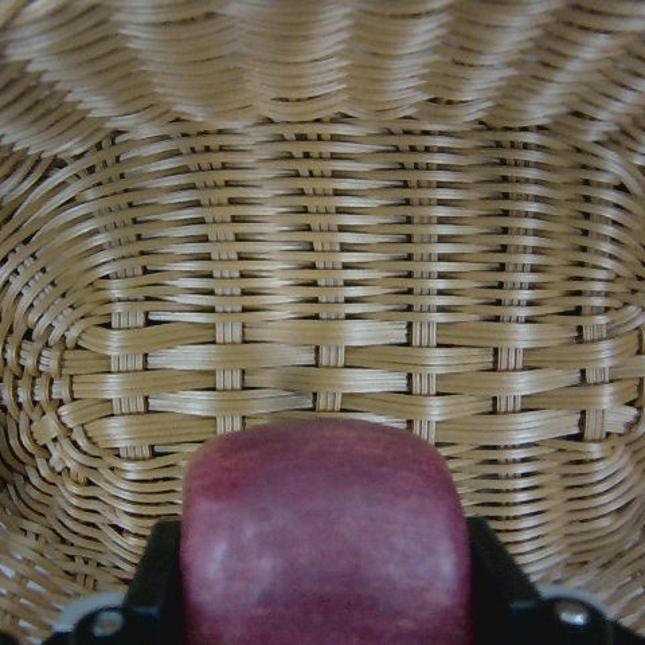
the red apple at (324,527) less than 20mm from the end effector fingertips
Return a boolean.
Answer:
False
